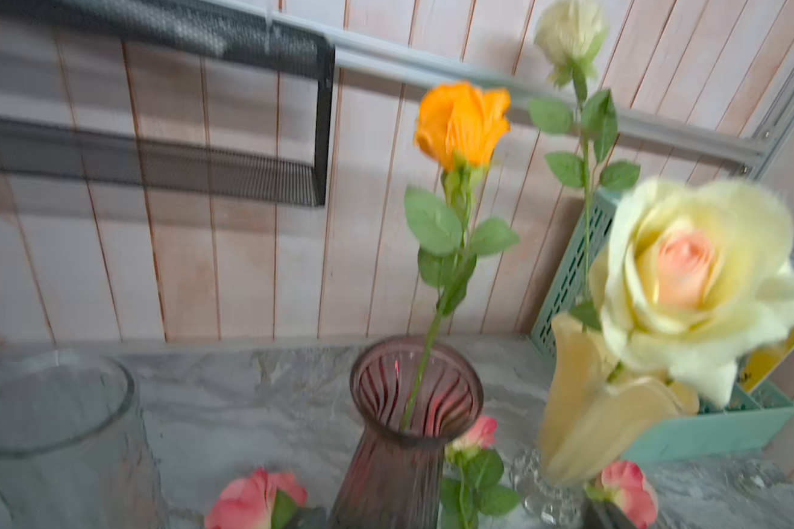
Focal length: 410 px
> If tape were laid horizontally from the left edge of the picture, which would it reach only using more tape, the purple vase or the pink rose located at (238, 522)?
The purple vase.
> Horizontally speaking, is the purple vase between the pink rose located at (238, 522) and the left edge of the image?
No.
